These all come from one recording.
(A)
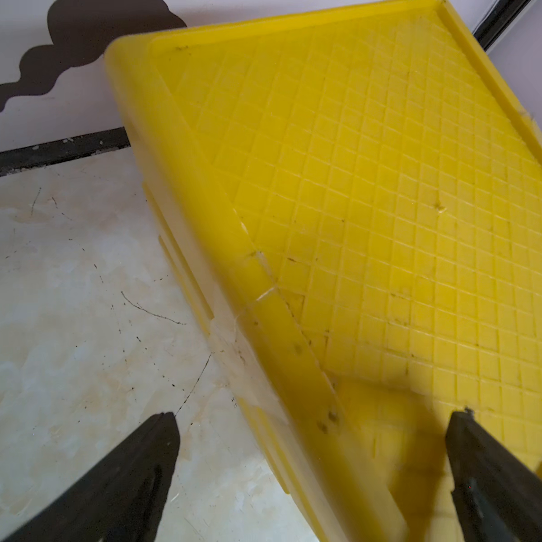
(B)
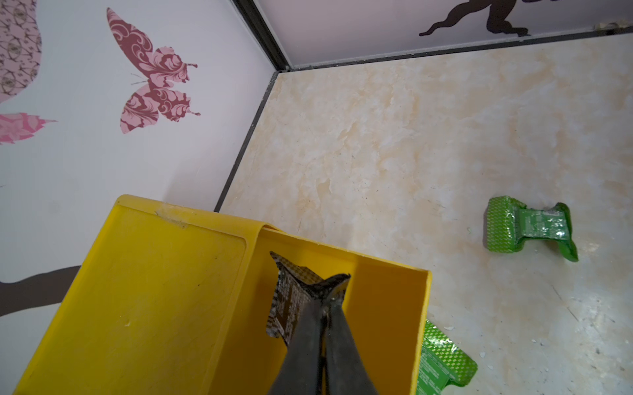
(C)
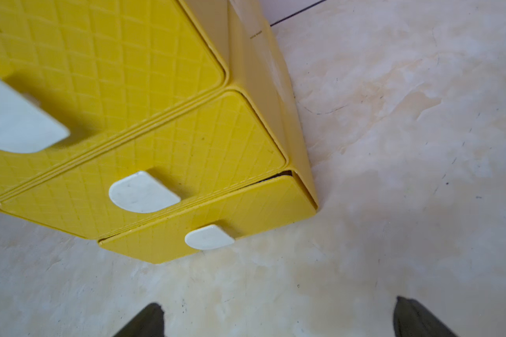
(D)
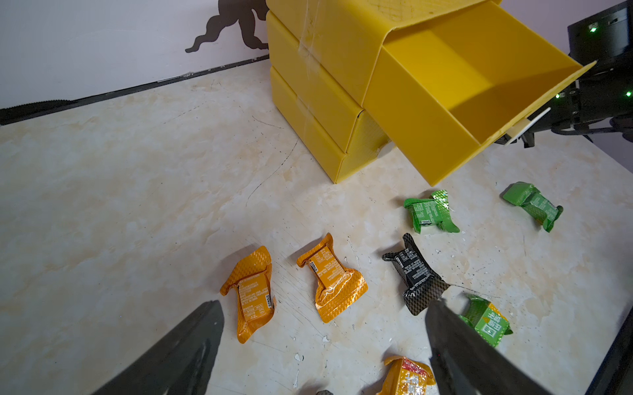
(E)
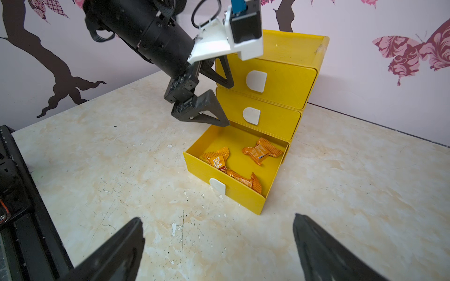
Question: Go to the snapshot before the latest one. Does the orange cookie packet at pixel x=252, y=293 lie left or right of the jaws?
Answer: left

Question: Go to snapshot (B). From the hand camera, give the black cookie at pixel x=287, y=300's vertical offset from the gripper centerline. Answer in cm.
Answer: up by 0.3 cm

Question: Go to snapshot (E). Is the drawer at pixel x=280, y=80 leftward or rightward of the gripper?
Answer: right

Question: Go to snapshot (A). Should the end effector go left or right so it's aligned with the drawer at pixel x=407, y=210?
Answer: right

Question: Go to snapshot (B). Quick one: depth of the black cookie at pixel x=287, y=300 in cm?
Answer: about 9.8 cm

